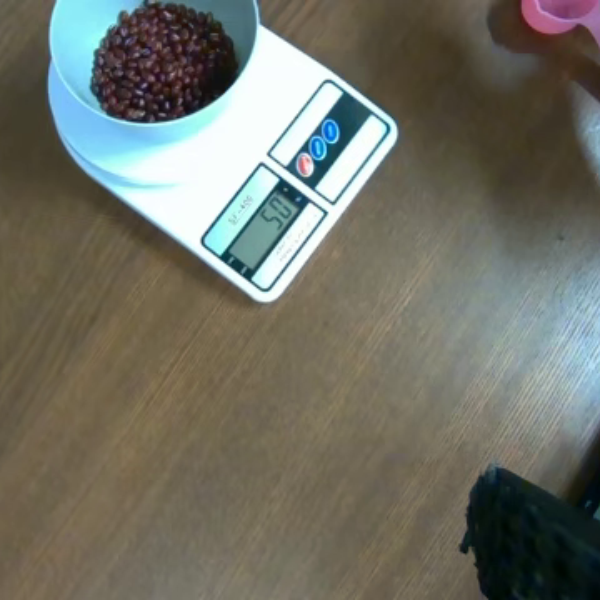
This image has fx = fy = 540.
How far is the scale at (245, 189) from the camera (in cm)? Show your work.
Physical span ~ 15.3 cm
Opposite edges: (141, 213), (274, 35)
Span in pixels = sqrt((274 - 141)**2 + (213 - 35)**2) = 222 px
Depth = focal length * physical span / span in pixels = 540 * 15.3 / 222 = 37.2 cm
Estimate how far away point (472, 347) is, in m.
0.352
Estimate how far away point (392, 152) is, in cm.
37.5
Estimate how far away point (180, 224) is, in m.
0.351
